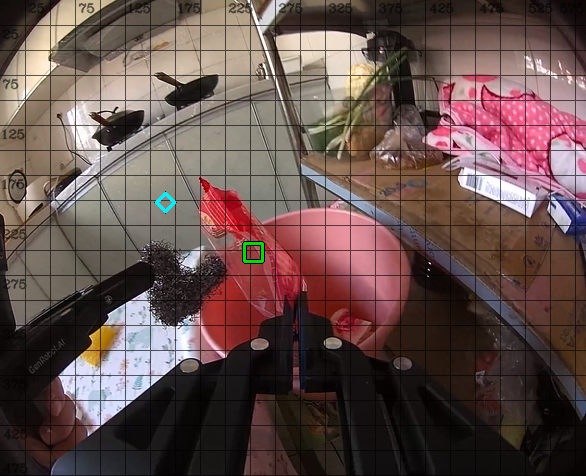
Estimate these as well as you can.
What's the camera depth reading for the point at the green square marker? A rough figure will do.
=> 13 cm.
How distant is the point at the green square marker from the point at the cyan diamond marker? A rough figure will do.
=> 97 cm.
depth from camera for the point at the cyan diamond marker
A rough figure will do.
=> 90 cm.
